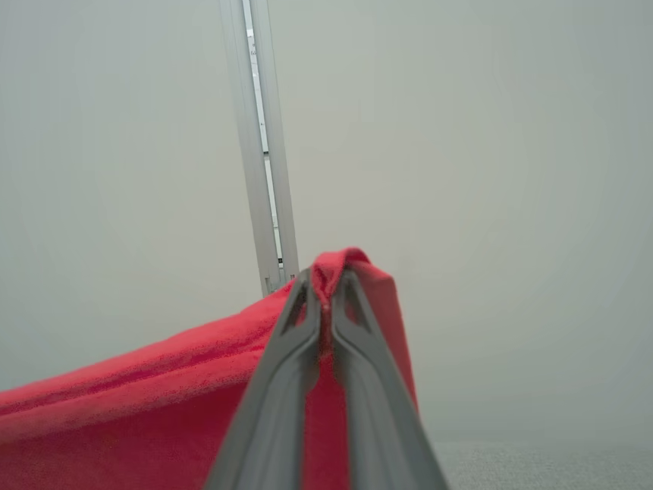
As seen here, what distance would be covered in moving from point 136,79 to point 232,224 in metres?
0.316

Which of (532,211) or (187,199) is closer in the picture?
(532,211)

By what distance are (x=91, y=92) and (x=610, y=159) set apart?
904mm

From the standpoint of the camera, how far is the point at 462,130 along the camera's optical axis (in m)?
0.617

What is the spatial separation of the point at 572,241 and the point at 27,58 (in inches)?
41.14

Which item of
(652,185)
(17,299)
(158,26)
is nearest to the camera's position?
(652,185)

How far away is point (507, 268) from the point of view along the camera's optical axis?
647 mm

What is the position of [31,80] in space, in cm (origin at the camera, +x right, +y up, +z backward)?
(-57.2, 32.1, -69.1)

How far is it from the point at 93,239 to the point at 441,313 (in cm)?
68.9

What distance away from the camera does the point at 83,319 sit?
76.8 cm

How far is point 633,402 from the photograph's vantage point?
659 millimetres

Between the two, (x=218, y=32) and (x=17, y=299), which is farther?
(x=17, y=299)

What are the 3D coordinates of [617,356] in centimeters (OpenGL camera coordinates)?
(50.2, -19.3, -64.8)

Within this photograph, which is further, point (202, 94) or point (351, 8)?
point (202, 94)

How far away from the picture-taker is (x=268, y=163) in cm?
66.9

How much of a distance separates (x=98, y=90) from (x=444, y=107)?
2.046 feet

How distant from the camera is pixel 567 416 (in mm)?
679

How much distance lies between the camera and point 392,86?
0.619m

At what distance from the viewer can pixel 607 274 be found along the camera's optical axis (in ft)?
2.055

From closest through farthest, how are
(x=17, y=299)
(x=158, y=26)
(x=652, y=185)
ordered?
1. (x=652, y=185)
2. (x=158, y=26)
3. (x=17, y=299)

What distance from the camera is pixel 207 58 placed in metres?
0.646

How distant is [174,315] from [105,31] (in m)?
0.544

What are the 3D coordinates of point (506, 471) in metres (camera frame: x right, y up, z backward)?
(0.190, -0.239, -0.394)
